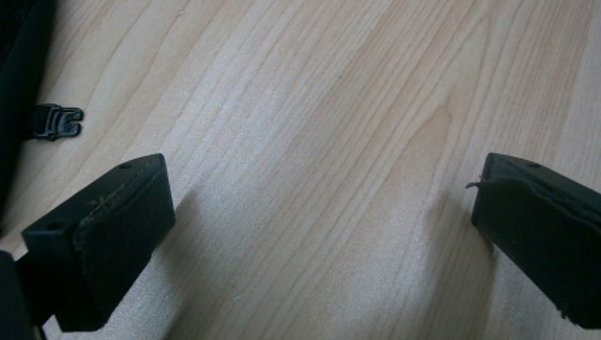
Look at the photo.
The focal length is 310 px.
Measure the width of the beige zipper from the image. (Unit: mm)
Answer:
beige zipper not visible
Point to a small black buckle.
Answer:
<57, 119>
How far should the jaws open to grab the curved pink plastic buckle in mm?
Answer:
curved pink plastic buckle not found
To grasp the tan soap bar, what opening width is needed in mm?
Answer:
tan soap bar not found
